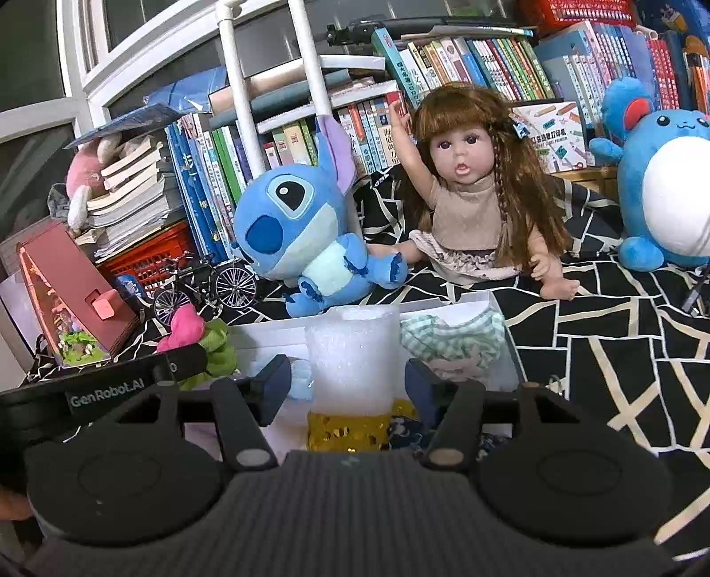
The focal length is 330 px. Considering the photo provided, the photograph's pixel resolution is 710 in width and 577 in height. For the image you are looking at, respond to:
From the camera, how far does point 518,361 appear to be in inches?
7.72

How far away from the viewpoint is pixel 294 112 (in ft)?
1.345

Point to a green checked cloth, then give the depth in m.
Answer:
(453, 342), 0.207 m

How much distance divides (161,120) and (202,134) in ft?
0.259

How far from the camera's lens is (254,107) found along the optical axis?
1.338 feet

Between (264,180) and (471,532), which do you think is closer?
(471,532)

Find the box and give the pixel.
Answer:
(444, 306)

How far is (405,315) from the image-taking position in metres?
0.234

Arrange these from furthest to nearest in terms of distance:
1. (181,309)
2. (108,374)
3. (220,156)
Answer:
(220,156)
(181,309)
(108,374)

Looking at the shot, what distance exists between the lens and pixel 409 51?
39.1cm

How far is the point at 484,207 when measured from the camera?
0.327 m

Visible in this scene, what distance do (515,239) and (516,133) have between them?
112 millimetres

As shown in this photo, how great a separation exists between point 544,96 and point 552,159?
0.377ft

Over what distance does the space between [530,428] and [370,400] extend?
0.126m

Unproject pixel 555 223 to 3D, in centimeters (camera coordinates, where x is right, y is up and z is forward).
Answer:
(20.7, 6.1, 28.6)

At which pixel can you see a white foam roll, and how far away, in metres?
(351, 355), 0.181 metres

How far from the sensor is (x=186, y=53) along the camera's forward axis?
548mm

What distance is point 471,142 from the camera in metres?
0.294

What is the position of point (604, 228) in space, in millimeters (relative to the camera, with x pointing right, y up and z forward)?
(323, 71, 326)

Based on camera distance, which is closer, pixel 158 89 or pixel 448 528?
pixel 448 528
